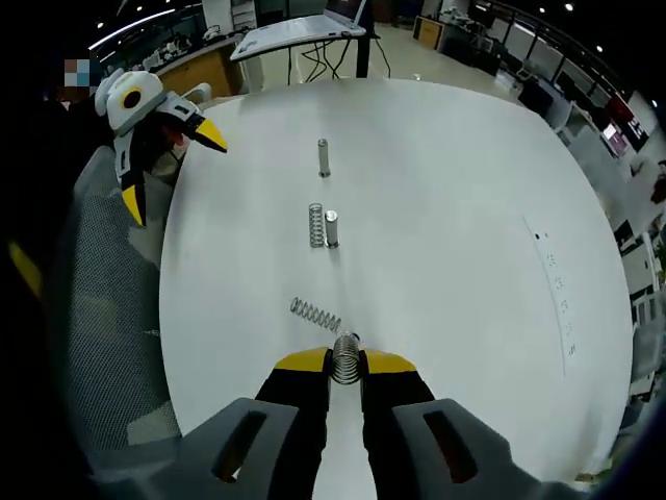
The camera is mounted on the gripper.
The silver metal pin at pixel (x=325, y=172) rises 5.8 cm from the tabletop.
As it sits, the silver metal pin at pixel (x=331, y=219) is 5.8 cm tall.
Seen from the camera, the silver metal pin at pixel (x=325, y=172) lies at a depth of 28.1 cm.
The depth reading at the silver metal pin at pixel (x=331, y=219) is 19.5 cm.
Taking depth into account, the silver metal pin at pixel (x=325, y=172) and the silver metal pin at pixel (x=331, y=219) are 11.7 cm apart.
